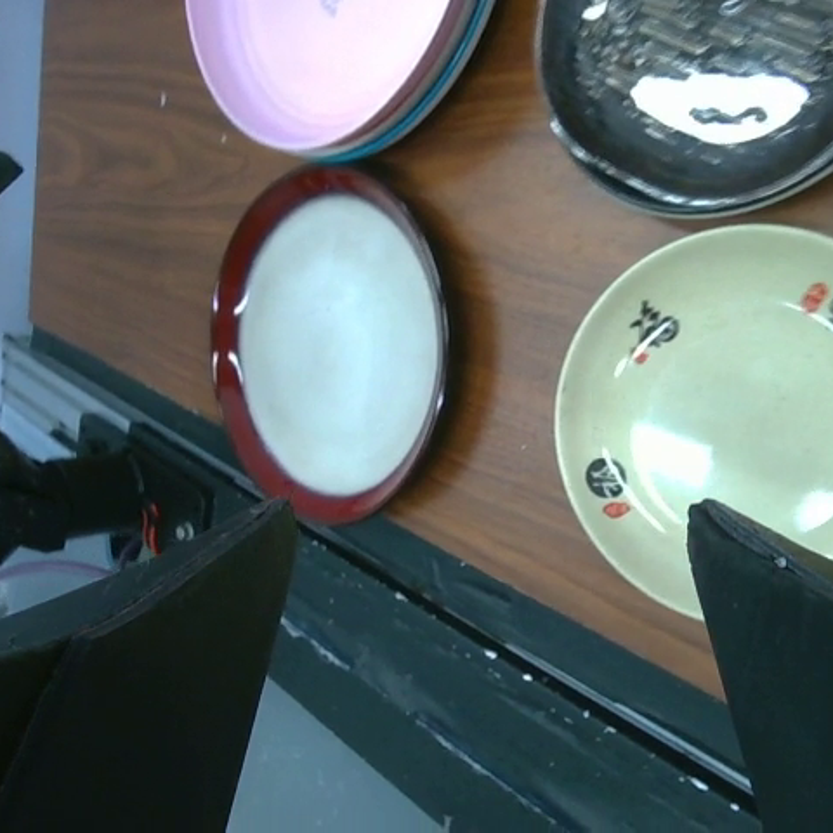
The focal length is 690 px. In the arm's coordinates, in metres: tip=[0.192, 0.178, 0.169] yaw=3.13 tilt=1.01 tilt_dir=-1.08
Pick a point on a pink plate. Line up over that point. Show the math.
Pink plate: at (301, 73)
Going straight down, the gripper lands at: (722, 460)
Offset right in the image: about -0.211 m
Offset up in the image: about 0.195 m
Image right, in the arm's axes = (cos(yaw), sin(yaw)) = (cos(3.13), sin(3.13)) = (-1.000, 0.012)
Image up, in the arm's axes = (-sin(yaw), cos(yaw)) = (-0.012, -1.000)
Move = offset right * image right + offset up * image up = -0.211 * (-1.000, 0.012) + 0.195 * (-0.012, -1.000) = (0.209, -0.198) m
New position = tip + move = (0.192, 0.178) + (0.209, -0.198) = (0.401, -0.020) m
Length of the move = sqrt(0.209^2 + (-0.198)^2) = 0.288 m
Lined up already (within 0.02 m)? 0.288 >= 0.02, so no
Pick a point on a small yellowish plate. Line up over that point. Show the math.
Small yellowish plate: at (760, 372)
Going straight down, the gripper lands at: (722, 460)
Offset right in the image: about 0.015 m
Offset up in the image: about 0.034 m
Image right, in the arm's axes = (cos(yaw), sin(yaw)) = (cos(3.13), sin(3.13)) = (-1.000, 0.012)
Image up, in the arm's axes = (-sin(yaw), cos(yaw)) = (-0.012, -1.000)
Move = offset right * image right + offset up * image up = 0.015 * (-1.000, 0.012) + 0.034 * (-0.012, -1.000) = (-0.015, -0.034) m
New position = tip + move = (0.192, 0.178) + (-0.015, -0.034) = (0.177, 0.144) m
Length of the move = sqrt((-0.015)^2 + (-0.034)^2) = 0.037 m
Lined up already (within 0.02 m)? 0.037 >= 0.02, so no
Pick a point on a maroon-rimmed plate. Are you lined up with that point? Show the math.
Maroon-rimmed plate: at (328, 325)
Going straight down, the gripper lands at: (722, 460)
Offset right in the image: about -0.224 m
Offset up in the image: about 0.065 m
Image right, in the arm's axes = (cos(yaw), sin(yaw)) = (cos(3.13), sin(3.13)) = (-1.000, 0.012)
Image up, in the arm's axes = (-sin(yaw), cos(yaw)) = (-0.012, -1.000)
Move = offset right * image right + offset up * image up = -0.224 * (-1.000, 0.012) + 0.065 * (-0.012, -1.000) = (0.223, -0.068) m
New position = tip + move = (0.192, 0.178) + (0.223, -0.068) = (0.415, 0.110) m
Length of the move = sqrt(0.223^2 + (-0.068)^2) = 0.233 m
Lined up (within 0.02 m)? 0.233 >= 0.02, so no
